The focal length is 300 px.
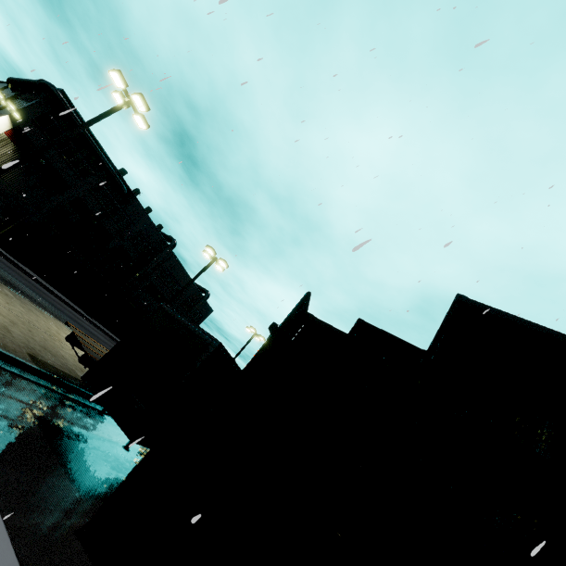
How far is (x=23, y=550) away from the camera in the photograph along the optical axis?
3907mm

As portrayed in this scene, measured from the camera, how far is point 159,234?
44.8 metres

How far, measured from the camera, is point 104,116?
1291 cm

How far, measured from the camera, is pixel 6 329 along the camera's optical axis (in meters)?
10.0

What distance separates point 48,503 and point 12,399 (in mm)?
3387

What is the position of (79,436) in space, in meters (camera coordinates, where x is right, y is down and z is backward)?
(-5.81, 4.25, -7.99)

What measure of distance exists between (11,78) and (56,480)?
4705 centimetres

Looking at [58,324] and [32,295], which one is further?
[32,295]

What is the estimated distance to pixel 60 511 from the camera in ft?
16.6

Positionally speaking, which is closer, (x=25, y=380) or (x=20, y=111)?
(x=25, y=380)

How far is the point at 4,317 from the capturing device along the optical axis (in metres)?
11.0

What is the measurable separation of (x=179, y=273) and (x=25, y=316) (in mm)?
37812

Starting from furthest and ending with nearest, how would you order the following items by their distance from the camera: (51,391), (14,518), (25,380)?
1. (51,391)
2. (25,380)
3. (14,518)

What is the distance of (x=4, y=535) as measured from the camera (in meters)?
3.85

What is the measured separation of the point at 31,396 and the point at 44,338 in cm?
618

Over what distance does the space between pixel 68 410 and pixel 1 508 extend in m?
5.43

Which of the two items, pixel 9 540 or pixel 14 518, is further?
pixel 14 518

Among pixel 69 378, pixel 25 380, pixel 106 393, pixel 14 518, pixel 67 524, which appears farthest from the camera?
pixel 69 378

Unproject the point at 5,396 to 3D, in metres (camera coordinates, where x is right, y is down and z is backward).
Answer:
(-6.81, 2.71, -6.89)

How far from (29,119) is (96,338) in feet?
73.7

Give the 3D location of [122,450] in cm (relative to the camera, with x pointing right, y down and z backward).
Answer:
(-546, 548, -949)

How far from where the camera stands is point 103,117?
12.9 metres

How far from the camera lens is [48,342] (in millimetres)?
12718
